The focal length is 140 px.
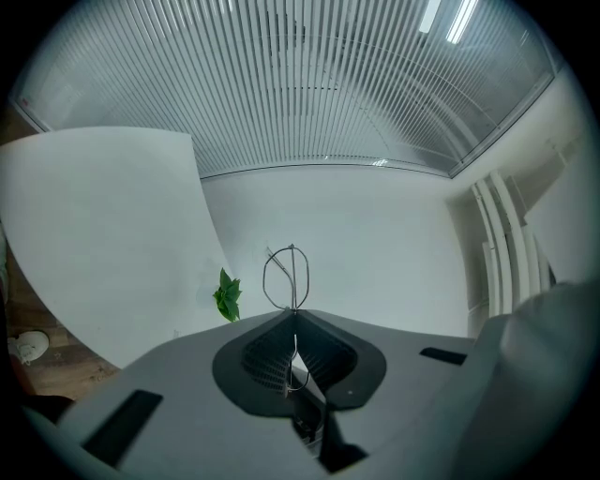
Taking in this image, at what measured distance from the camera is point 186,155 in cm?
39.2

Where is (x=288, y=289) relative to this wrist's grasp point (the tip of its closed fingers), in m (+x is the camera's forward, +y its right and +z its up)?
(0.625, -0.076, -0.221)

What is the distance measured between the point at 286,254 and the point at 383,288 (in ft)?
1.87

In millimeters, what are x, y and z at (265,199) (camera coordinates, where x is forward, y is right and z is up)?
(695, -179, 200)

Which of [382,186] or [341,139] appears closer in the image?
[341,139]

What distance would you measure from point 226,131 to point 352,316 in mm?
1069

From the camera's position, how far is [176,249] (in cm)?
34.3

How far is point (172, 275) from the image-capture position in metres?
0.31

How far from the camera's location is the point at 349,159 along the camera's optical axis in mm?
627

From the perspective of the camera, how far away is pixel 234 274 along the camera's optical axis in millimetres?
733

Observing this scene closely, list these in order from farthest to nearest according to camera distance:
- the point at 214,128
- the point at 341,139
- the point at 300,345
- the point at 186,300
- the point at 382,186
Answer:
1. the point at 382,186
2. the point at 341,139
3. the point at 214,128
4. the point at 186,300
5. the point at 300,345

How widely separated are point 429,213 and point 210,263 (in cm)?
115.7

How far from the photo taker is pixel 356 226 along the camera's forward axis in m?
0.69

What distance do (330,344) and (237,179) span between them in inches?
31.53

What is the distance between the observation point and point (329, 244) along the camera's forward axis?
27.69 inches

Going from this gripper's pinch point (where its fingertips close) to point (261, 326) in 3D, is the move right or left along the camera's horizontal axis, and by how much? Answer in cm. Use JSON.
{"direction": "left", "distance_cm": 3.2}

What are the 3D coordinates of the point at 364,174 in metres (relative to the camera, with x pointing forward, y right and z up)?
(0.658, 0.326, 0.328)

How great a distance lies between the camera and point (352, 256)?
2.300ft

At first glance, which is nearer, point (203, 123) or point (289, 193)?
point (203, 123)

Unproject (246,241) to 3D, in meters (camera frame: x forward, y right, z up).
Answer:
(0.720, -0.290, -0.016)

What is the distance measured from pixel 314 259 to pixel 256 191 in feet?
1.50

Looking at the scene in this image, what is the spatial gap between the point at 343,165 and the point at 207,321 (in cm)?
89.0

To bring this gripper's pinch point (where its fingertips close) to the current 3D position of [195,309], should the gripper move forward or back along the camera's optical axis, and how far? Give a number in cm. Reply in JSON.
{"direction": "forward", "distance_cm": 25.2}

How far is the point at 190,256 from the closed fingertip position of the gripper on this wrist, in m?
0.47

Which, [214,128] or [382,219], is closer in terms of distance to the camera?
[214,128]

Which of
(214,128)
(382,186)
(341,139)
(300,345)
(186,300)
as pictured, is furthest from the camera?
(382,186)

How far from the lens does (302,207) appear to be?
27.36 inches
